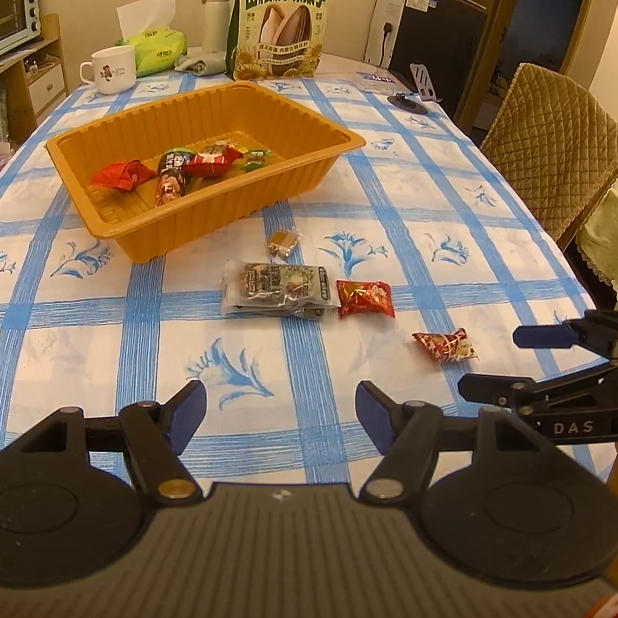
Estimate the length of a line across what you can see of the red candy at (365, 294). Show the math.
Real size ≈ 2.4 cm
Edges: (365, 282), (365, 313)
Size in pixels = 313 - 282 = 31 px
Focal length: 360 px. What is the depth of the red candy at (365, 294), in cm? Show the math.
Distance from the camera = focal length × real size / size in pixels = 360 × 2.4 / 31 = 27.9 cm
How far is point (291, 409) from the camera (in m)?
0.22
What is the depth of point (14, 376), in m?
0.20
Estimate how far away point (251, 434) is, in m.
0.21
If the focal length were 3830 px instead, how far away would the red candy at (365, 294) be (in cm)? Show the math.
Distance from the camera = focal length × real size / size in pixels = 3830 × 2.4 / 31 = 296.5 cm
